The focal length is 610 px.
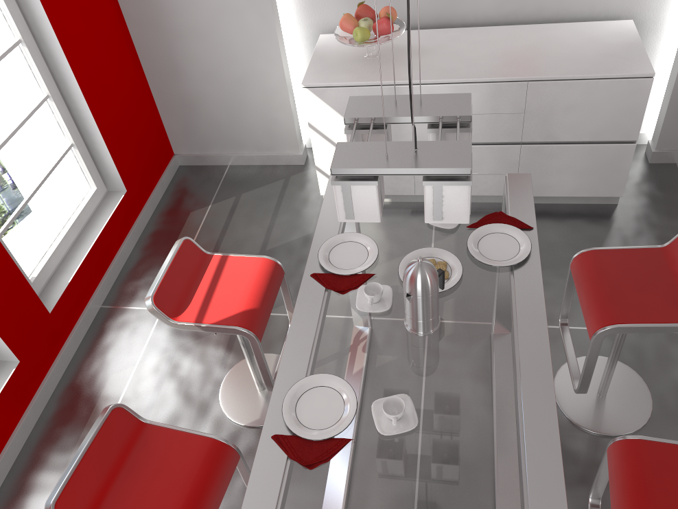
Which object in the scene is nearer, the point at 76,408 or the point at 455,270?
the point at 455,270

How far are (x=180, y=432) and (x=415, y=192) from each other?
122cm

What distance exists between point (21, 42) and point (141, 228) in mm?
1319

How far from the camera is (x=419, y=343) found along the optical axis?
1.86m

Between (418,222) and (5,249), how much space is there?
6.30 feet

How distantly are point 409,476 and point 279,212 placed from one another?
2.61 m

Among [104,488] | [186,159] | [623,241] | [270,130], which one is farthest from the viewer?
[186,159]

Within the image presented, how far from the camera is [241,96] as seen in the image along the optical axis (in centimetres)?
401

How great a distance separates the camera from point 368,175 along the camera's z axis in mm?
1314

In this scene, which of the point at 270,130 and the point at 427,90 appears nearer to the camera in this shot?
the point at 427,90

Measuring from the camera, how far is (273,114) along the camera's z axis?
407 cm

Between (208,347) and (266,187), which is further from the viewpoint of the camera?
(266,187)

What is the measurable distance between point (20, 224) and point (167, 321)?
4.06ft

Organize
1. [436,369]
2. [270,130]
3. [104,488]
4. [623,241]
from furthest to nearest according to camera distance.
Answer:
1. [270,130]
2. [623,241]
3. [104,488]
4. [436,369]

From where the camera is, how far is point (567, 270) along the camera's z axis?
10.9 feet

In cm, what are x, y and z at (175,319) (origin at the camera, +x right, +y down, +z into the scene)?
(-64, 26, 239)

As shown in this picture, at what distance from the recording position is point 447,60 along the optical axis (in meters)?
3.34

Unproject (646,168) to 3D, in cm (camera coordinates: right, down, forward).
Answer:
(194, -54, 385)

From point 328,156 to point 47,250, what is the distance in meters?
1.66

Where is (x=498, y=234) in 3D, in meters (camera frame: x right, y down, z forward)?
(0.56, -0.07, 2.15)

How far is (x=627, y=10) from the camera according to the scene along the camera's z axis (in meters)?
3.47

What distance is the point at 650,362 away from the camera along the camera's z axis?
2.85 meters

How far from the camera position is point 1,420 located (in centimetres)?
281
